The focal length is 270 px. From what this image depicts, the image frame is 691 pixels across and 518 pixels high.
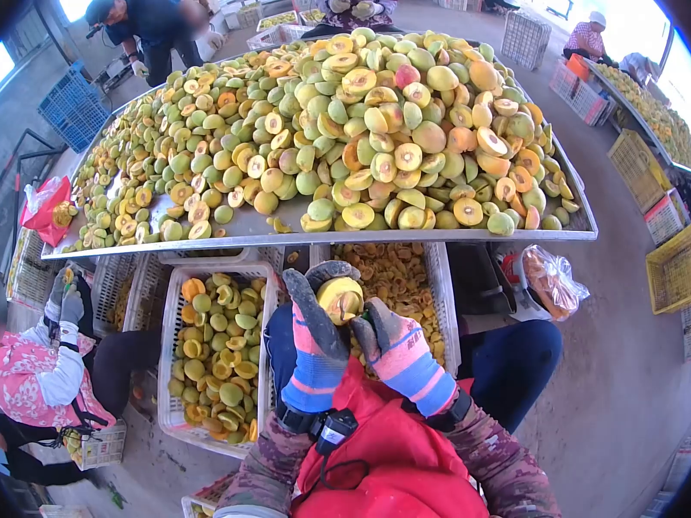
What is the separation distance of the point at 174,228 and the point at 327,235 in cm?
40.5

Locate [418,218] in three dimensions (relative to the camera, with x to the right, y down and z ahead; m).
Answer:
(0.143, -0.080, 0.505)

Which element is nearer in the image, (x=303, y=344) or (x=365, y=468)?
(x=303, y=344)

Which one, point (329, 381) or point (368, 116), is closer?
point (329, 381)

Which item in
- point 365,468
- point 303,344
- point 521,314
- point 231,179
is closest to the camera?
point 303,344

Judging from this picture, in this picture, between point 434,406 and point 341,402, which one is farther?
point 341,402

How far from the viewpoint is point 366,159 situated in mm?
507

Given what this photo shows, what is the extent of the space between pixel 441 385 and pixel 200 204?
2.152ft

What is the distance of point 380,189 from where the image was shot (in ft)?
1.68

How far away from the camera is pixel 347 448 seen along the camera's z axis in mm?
363

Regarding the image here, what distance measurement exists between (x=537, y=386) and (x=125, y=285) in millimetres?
1485

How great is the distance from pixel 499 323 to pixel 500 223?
1.876ft

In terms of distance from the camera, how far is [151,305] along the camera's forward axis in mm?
838

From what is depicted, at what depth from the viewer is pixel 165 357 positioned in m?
0.62

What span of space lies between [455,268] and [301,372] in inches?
26.55

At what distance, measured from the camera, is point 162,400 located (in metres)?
0.56

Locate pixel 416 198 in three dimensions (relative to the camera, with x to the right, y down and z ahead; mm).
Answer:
(141, -120, 506)

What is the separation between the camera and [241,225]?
2.011ft

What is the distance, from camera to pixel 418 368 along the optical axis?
27.9 cm

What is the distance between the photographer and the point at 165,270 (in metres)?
0.91

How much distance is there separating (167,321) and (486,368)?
0.84 meters

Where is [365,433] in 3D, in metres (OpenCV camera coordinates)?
(0.034, 0.299, 0.383)

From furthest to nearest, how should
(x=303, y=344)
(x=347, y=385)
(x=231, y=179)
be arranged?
(x=231, y=179)
(x=347, y=385)
(x=303, y=344)
